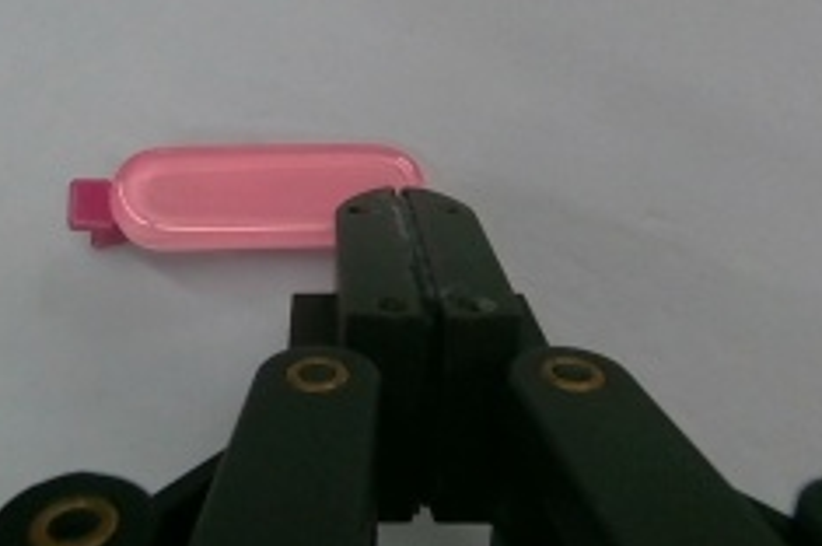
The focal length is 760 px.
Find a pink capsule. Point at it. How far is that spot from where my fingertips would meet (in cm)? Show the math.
Where the fingertips would meet: pixel (398, 257), depth ≈ 11.2 cm
Pink capsule: pixel (194, 197), depth ≈ 11.3 cm
Forward = object depth − fingertip depth = 11.3 − 11.2 = 0.1 cm
Right of the fingertips ≈ -3.0 cm
Down from the fingertips ≈ -0.9 cm
Distance = √(forward² + right² + down²) = √(0.1² + (-3.0)² + (-0.9)²) = 3.1 cm
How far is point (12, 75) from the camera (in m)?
0.130
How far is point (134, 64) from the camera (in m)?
0.128
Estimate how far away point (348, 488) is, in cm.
5.6
